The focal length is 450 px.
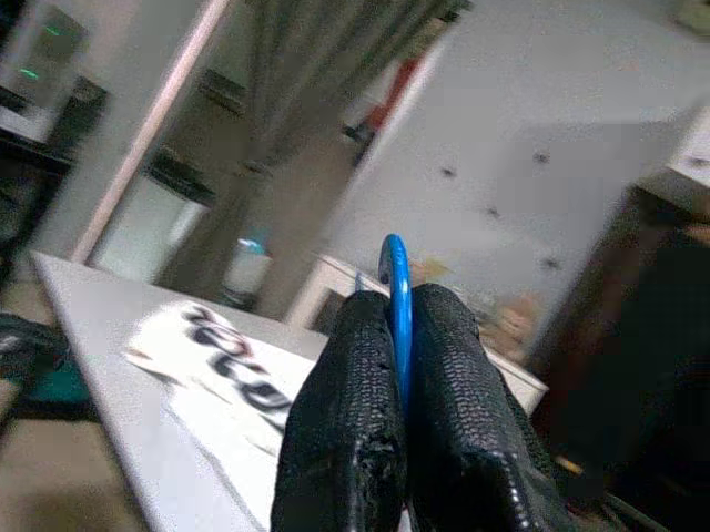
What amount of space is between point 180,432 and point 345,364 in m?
0.461

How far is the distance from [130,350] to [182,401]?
0.110 meters

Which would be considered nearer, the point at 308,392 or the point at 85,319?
the point at 308,392

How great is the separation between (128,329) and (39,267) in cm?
17.1

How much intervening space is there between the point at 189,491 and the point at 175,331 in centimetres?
31.2

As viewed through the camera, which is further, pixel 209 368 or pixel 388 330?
pixel 209 368

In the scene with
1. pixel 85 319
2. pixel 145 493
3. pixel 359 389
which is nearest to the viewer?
pixel 359 389

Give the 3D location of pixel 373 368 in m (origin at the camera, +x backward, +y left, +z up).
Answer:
(-0.064, -0.003, -0.016)

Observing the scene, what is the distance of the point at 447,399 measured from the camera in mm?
61

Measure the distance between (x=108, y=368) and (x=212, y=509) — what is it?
0.695 feet

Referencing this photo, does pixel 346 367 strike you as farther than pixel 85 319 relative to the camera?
No

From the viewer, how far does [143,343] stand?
1.898 feet

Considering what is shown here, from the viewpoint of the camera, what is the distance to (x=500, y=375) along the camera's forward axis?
0.069 meters

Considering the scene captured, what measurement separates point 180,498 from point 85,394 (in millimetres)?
157

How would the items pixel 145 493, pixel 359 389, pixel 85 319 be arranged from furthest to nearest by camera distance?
1. pixel 85 319
2. pixel 145 493
3. pixel 359 389

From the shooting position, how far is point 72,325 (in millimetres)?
541

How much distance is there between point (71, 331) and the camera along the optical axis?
0.524 meters

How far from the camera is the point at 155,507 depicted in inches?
13.88

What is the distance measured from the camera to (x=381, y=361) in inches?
2.60

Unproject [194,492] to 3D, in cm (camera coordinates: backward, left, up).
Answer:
(-39.0, 14.2, -20.5)

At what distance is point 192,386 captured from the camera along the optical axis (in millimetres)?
536

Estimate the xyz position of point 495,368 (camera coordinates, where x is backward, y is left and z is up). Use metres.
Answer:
(-0.069, -0.022, -0.017)

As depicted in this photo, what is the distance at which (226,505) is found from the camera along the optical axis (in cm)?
39.6
